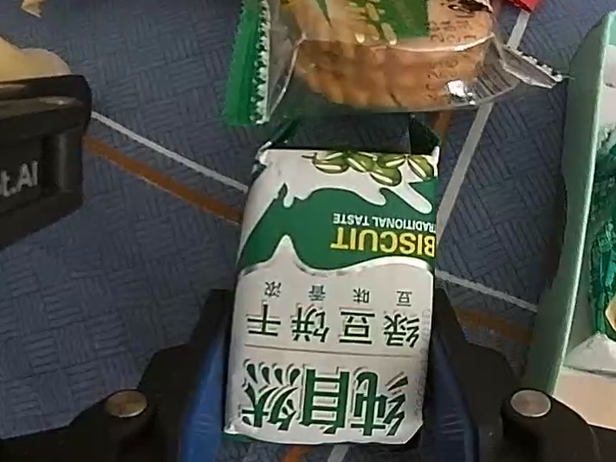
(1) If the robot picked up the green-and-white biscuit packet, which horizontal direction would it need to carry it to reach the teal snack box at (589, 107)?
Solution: Right.
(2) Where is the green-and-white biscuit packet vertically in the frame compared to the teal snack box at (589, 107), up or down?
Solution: Down.
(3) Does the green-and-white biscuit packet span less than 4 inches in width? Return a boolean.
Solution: True
